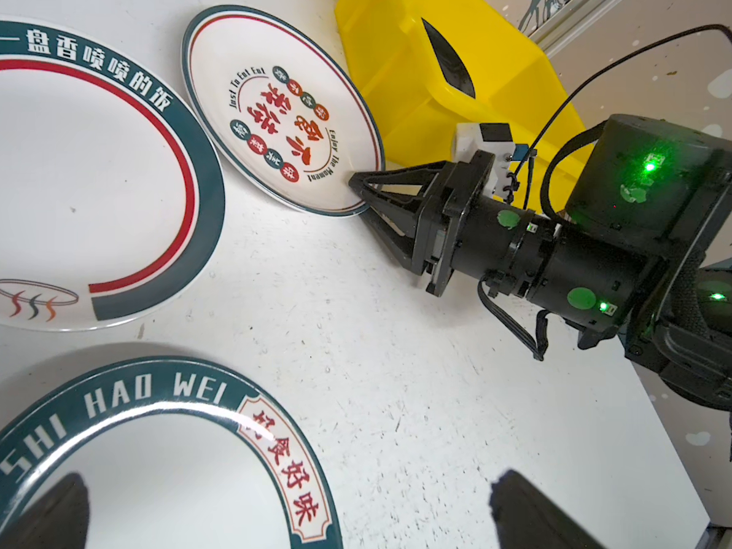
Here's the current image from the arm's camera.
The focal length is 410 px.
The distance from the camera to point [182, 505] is 7.5 inches.
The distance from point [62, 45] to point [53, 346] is 6.8 inches.
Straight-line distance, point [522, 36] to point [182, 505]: 27.2 inches.
